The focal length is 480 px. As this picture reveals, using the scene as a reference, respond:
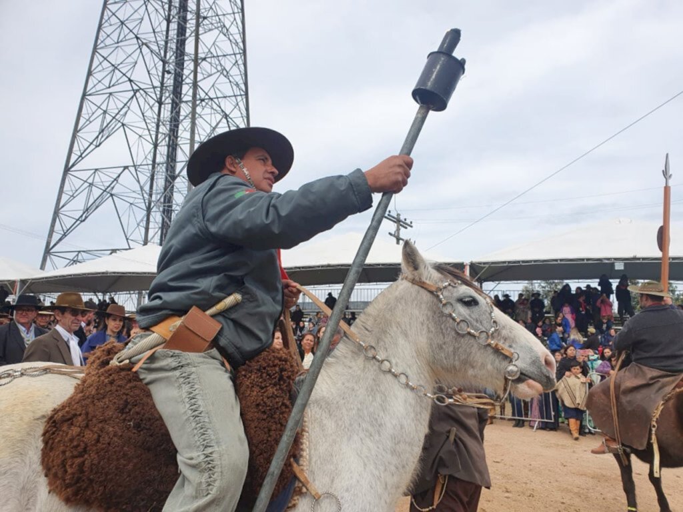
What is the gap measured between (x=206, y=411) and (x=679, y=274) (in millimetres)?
19835

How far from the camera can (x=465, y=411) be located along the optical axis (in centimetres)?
389

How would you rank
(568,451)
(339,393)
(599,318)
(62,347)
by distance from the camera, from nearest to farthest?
(339,393) → (62,347) → (568,451) → (599,318)

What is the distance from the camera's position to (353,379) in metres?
2.44

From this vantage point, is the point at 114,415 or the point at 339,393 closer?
the point at 114,415

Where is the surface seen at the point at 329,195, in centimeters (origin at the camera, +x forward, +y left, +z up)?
(196, 5, 24)

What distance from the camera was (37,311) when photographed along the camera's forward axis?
8.60 meters

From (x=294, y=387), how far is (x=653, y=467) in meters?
6.00

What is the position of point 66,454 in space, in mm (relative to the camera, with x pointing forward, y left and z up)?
(1951, 1107, -798)

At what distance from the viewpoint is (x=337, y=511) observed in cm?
208

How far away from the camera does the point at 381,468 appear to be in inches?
89.1

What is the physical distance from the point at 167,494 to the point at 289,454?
1.73ft

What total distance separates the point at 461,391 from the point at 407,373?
1.93 ft

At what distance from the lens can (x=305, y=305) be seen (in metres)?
20.8

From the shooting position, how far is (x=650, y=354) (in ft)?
20.6

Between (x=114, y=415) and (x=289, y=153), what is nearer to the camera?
(x=114, y=415)

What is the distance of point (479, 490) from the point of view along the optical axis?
387 centimetres

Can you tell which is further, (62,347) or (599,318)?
(599,318)

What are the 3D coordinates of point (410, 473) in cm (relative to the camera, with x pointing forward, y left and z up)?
(242, -34, -108)

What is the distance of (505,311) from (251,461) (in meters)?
16.3

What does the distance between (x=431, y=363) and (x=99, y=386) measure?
64.1 inches

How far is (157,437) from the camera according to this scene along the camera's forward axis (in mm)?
2025

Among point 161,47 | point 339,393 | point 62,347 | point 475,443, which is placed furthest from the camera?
point 161,47
